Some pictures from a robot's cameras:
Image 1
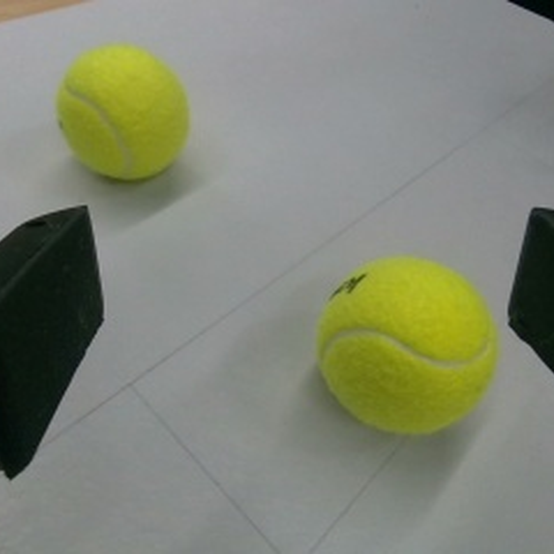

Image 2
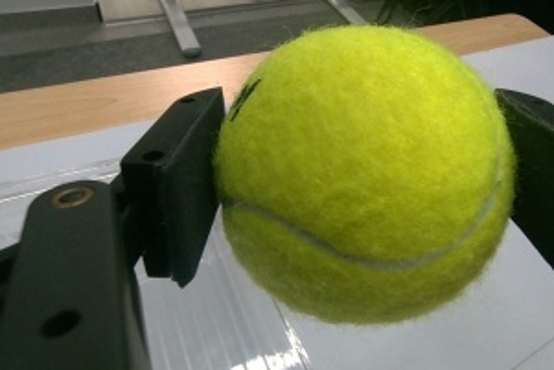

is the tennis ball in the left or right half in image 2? right
